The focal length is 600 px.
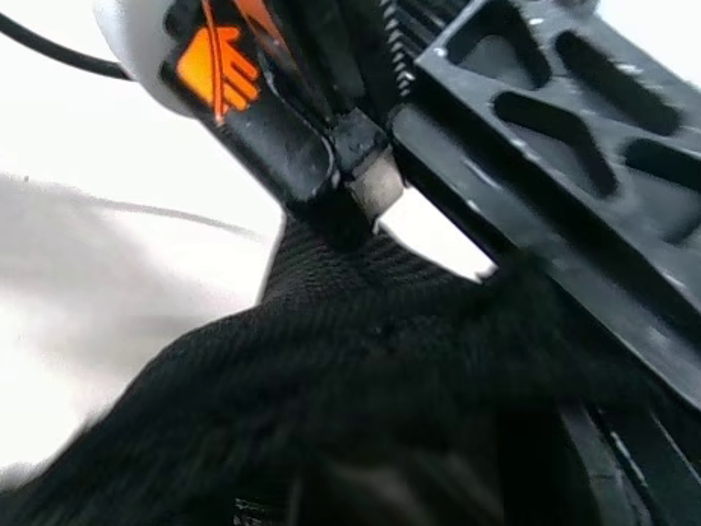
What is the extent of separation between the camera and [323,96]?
67mm

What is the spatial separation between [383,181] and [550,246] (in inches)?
0.82

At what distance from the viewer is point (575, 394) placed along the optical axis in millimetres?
62

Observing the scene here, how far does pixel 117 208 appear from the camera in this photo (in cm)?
23.0

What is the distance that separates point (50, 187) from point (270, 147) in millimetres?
185

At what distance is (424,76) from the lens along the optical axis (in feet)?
0.227

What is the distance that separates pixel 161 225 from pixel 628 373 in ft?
0.664

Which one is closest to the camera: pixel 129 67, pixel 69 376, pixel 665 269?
pixel 665 269

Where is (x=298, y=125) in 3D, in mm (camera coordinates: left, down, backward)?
(6, -16, -70)

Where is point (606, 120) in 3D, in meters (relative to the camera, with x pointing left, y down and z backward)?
(-0.027, -0.015, -0.066)

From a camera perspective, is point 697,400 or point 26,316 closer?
point 697,400

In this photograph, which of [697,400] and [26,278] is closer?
[697,400]

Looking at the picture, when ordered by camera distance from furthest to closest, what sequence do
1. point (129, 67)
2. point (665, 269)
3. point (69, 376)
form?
point (69, 376) > point (129, 67) > point (665, 269)

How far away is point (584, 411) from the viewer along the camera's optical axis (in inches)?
2.50

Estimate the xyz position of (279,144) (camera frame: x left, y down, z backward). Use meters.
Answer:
(0.008, -0.014, -0.070)

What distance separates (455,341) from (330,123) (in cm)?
2.9

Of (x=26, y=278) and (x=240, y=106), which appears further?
(x=26, y=278)

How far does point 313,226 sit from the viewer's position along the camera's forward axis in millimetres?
75

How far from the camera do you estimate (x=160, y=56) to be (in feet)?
0.272

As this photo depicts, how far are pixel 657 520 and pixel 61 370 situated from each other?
0.163 meters

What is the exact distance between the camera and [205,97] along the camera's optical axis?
0.073 metres

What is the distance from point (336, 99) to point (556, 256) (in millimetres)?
29

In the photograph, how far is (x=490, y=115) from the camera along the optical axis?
0.066m
